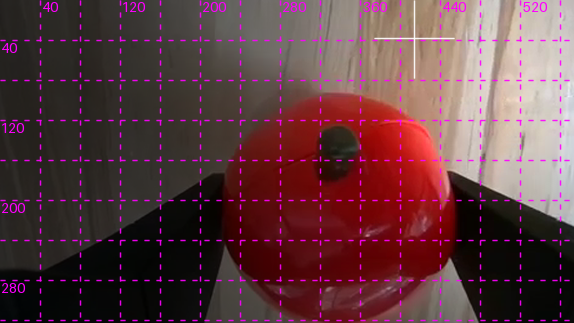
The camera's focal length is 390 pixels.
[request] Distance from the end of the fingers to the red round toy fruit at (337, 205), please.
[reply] ~30 millimetres
